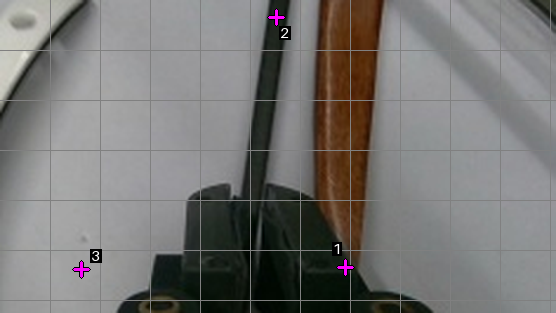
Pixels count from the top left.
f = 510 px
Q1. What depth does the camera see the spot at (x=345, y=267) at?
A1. ~7.2 cm

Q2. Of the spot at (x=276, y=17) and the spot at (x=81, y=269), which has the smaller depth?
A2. the spot at (x=81, y=269)

